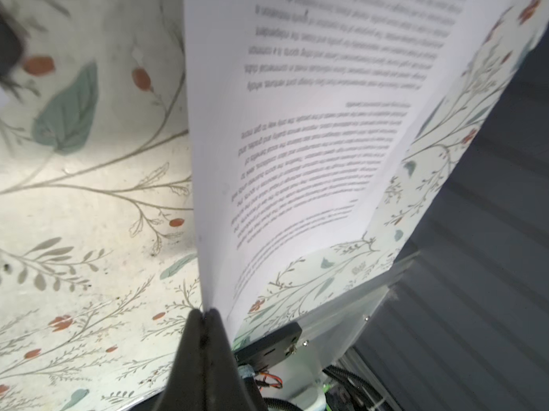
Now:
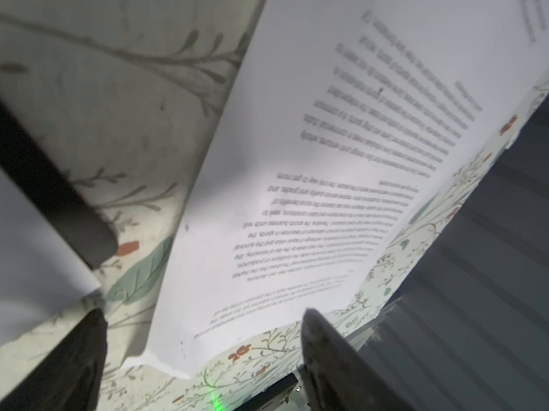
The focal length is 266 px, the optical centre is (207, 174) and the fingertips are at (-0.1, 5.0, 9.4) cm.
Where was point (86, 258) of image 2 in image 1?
out of view
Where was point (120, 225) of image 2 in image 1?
[22, 24]
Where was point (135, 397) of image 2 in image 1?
[104, 297]
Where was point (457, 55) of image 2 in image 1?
out of view
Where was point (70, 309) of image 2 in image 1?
out of view
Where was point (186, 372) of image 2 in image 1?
[161, 281]
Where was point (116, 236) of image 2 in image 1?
[19, 41]
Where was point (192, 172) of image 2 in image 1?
out of view
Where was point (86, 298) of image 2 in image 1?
[3, 128]
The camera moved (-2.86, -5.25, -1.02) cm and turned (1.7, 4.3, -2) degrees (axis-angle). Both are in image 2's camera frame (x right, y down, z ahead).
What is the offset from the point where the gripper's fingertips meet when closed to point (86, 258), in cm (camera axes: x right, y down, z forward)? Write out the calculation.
In image 1: out of view, so can't triangulate
Depth ≈ 7.8 cm
Right of the camera ≈ -3.6 cm
Down from the camera ≈ 2.3 cm
Offset = (right, down, depth) − fingertips = (-3.6, 2.3, 7.8) − (-0.1, 5.0, 9.4) = (-3.5, -2.7, -1.6) cm
Would closing now pinch that exact spot? no
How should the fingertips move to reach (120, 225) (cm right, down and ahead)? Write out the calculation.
In image 1: (22, 24)
Lens distortion: small
With the camera's turn undone = (22, 24) rotated by (-1.7, -4.3, 2) degrees = (0, 19)
Disparity in y = 19 − 225 = -206 px
Pixels from centre = 19 − 174 = -155 px
Depth = (focal length × move down − pixels from centre × move ahead) / disparity = (266 × (-5.25) − (-155) × (-1.02)) / (-206) = (-1396.5 − 158.1) / (-206) = -1554.6 / (-206) = 7.5 cm
Right of the camera = (x − centre x) × depth / focal length = (120 − 207) × 7.5 / 266 = -2.5 cm
Down from the camera = (y − centre y) × depth / focal length = (225 − 174) × 7.5 / 266 = 1.4 cm
Offset = (right, down, depth) − fingertips = (-2.5, 1.4, 7.5) − (-0.1, 5.0, 9.4) = (-2.4, -3.6, -1.9) cm
Would closing now pinch that exact spot? no
